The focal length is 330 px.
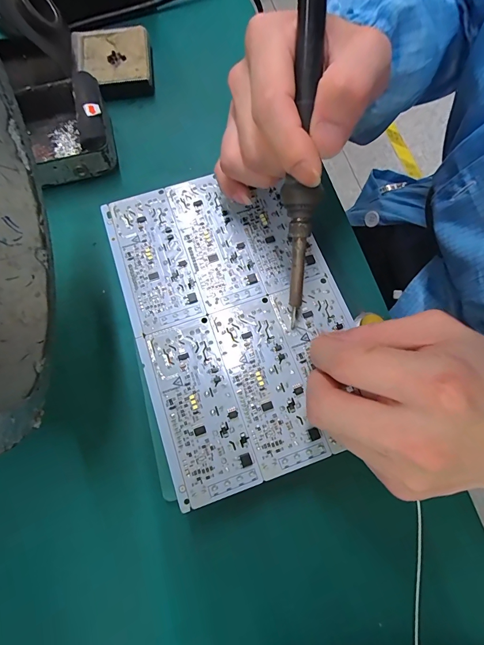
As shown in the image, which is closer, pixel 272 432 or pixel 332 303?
pixel 272 432

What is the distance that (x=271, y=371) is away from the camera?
0.20 meters

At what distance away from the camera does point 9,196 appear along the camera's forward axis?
19.0 cm

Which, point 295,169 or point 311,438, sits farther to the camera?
point 311,438

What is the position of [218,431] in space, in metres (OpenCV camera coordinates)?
(-0.014, 0.064, 0.192)

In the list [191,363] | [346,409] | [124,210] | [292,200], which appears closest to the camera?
[346,409]

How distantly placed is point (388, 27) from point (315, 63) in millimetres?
75

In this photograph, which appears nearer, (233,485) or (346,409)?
(346,409)

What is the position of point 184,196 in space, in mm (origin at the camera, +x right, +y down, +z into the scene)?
(-42, -93, 241)

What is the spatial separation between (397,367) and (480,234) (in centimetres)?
20.5

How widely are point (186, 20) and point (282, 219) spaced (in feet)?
0.91

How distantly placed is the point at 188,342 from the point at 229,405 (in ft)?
0.15

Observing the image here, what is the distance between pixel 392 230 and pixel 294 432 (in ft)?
1.08

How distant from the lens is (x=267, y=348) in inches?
8.19

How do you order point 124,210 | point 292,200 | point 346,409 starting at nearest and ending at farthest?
point 346,409
point 292,200
point 124,210

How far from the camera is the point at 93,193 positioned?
0.901ft

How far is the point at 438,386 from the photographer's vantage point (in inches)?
4.88

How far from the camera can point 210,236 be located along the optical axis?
23.2 cm

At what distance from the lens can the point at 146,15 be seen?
33.7 centimetres

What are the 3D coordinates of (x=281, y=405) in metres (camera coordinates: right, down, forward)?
(0.024, 0.050, 0.197)

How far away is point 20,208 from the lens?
0.20m

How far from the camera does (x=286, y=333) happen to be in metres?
0.21

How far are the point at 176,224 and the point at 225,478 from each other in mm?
170
